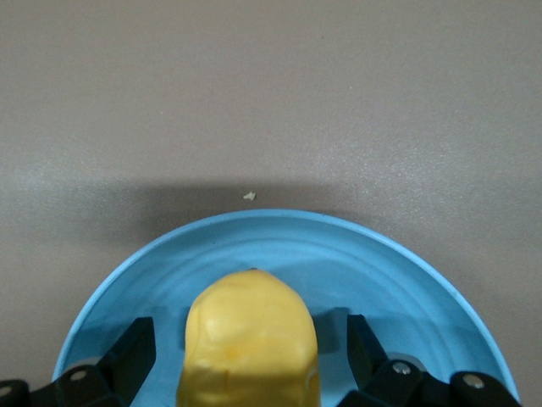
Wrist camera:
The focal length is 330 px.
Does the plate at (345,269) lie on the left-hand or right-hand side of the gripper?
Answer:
right
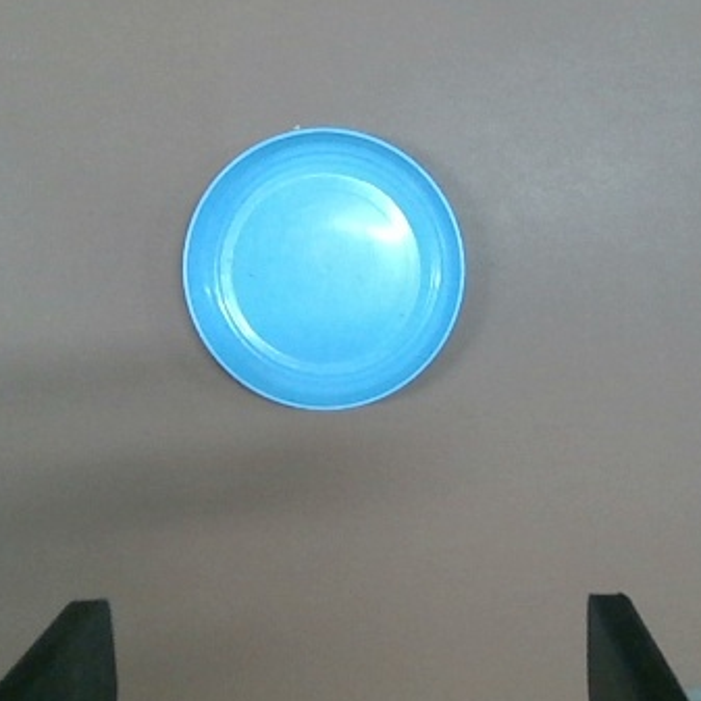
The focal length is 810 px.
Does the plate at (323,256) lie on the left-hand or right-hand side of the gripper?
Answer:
left
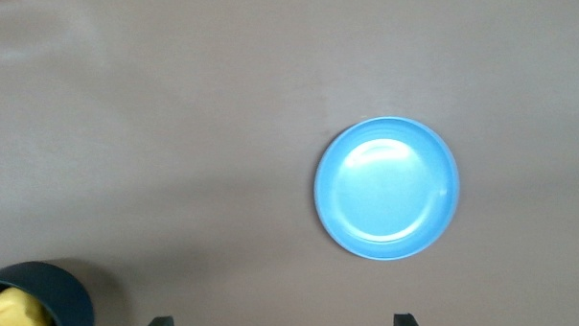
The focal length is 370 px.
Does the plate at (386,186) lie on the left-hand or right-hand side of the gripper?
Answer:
right
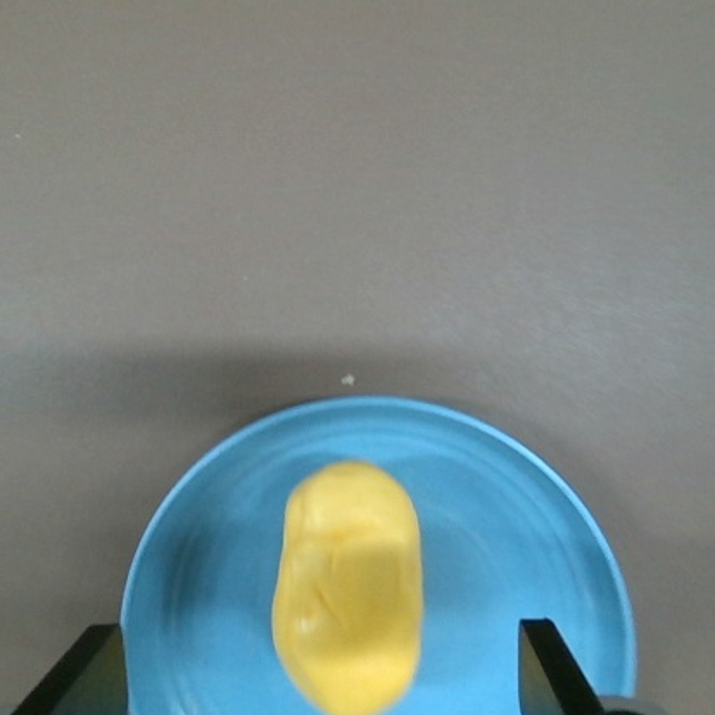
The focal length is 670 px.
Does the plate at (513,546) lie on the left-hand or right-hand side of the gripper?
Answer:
right
